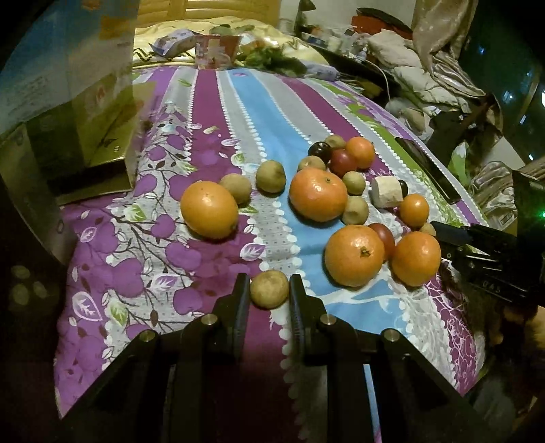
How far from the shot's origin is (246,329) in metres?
0.093

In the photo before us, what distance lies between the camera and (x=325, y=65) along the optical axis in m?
0.539

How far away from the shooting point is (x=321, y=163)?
187mm

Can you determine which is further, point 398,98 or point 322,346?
point 398,98

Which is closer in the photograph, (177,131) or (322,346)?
(322,346)

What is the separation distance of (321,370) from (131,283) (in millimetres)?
119

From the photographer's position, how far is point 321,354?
6.3 centimetres

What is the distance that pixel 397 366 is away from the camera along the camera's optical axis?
0.159 feet

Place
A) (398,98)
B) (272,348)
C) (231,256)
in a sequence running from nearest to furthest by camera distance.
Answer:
(272,348)
(231,256)
(398,98)

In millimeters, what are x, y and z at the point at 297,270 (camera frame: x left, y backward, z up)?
(-17, -136, -28)

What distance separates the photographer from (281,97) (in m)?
0.320

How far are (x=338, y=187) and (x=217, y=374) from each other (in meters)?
0.144

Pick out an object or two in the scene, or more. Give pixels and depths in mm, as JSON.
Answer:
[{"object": "striped floral cloth", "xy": [136, 259], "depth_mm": 110}, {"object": "small brown fruit", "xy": [269, 289], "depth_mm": 106}]

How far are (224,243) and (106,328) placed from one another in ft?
0.312

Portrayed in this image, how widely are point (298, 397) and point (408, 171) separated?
314 mm

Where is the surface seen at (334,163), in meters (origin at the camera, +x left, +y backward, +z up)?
(-0.065, -0.205, 0.067)

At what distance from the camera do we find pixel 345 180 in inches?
7.66

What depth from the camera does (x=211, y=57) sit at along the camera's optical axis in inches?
14.73
